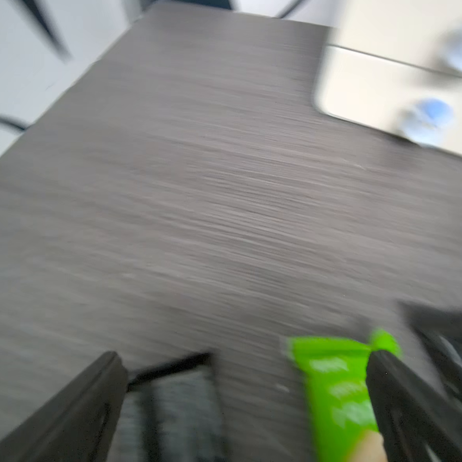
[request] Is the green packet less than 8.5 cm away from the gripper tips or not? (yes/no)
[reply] yes
